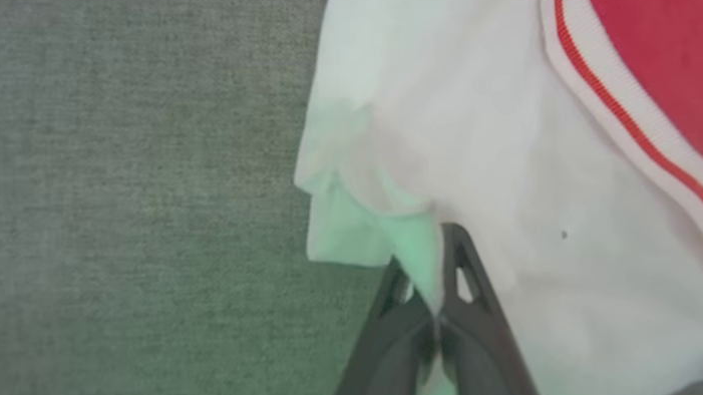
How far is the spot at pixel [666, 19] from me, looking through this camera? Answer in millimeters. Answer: 128mm
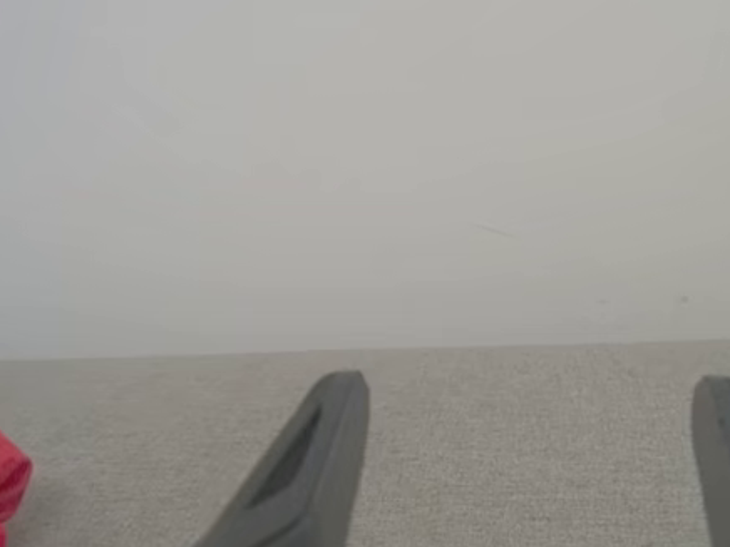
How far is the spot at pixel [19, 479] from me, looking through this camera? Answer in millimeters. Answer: 352mm
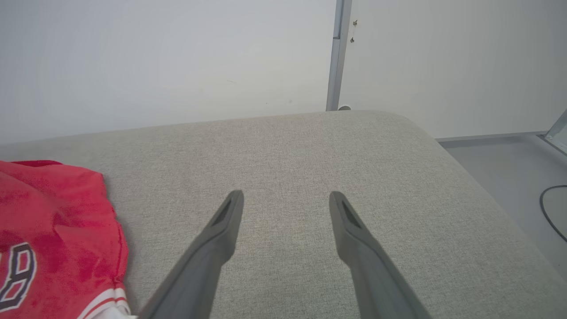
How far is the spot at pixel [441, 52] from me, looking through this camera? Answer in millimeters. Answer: 645mm
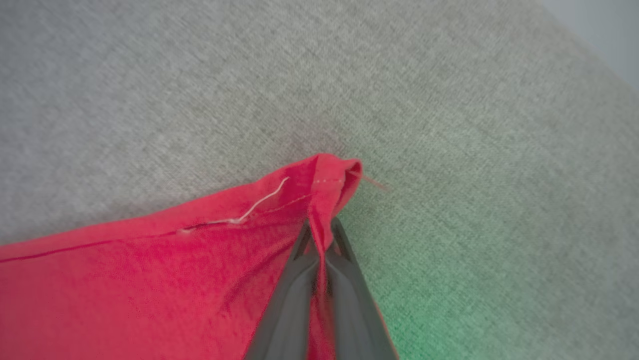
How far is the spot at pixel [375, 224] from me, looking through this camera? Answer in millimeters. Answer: 107mm
